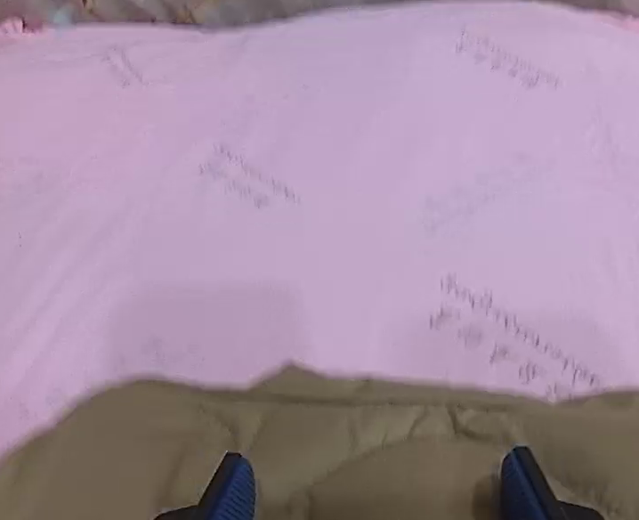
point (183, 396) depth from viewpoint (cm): 18.2
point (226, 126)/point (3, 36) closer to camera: point (226, 126)
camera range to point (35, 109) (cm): 43.5
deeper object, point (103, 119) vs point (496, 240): point (103, 119)
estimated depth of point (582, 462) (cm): 12.3
